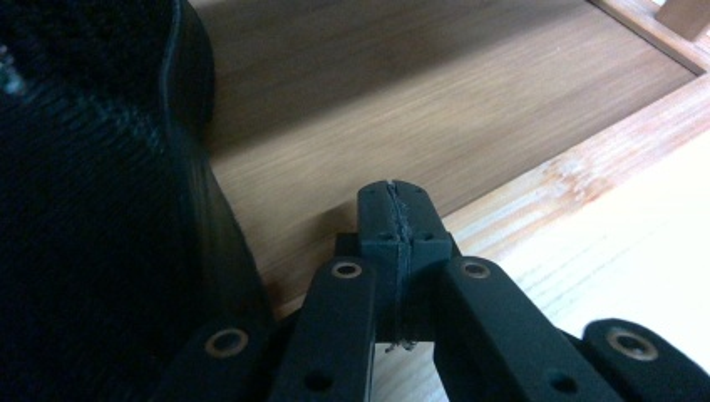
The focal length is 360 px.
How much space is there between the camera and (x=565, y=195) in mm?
129

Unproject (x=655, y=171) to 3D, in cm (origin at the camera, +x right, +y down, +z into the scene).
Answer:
(11.3, -1.1, 13.6)

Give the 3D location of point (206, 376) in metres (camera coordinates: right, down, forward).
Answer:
(-0.021, 0.025, 0.051)

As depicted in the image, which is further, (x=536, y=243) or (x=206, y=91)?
(x=206, y=91)

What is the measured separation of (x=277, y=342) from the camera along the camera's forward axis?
0.062m

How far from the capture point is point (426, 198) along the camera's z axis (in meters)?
0.092

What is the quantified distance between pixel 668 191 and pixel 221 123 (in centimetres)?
17.1

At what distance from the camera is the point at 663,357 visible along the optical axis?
0.053m

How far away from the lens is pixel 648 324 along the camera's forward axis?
110 mm

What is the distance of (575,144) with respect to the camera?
0.140 meters

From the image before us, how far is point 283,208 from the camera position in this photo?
12.8cm

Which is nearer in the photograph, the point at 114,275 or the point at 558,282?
the point at 114,275

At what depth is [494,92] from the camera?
5.97 inches

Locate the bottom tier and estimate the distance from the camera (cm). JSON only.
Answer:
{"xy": [436, 101], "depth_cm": 15.0}

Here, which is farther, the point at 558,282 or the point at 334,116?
the point at 334,116

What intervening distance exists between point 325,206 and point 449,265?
6.2 centimetres

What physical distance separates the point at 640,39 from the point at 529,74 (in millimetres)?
59

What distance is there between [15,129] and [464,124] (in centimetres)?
15.4
